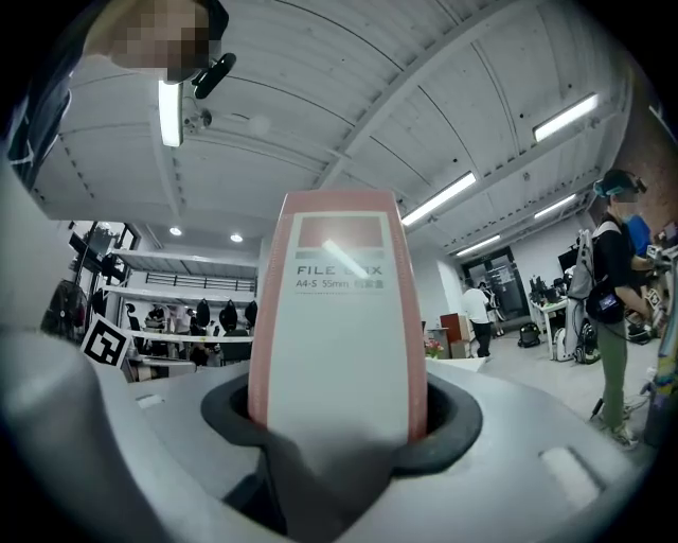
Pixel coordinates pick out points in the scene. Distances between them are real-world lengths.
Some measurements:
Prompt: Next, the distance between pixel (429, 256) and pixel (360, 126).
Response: My estimate is 344.9 cm.

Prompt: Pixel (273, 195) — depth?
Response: Around 209.2 cm.

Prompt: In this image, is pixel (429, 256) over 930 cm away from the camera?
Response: No

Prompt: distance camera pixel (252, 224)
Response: Depth: 241.2 cm.

